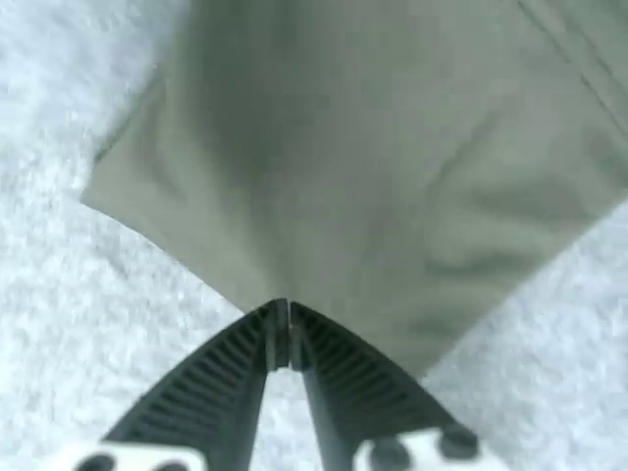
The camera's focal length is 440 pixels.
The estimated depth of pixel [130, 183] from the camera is 18.7cm.
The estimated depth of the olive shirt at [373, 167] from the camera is 18.1cm.
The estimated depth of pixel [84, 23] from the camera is 16.5cm.
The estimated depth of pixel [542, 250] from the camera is 19.1cm.
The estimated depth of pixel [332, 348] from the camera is 10.9cm.
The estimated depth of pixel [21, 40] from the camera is 16.8cm.
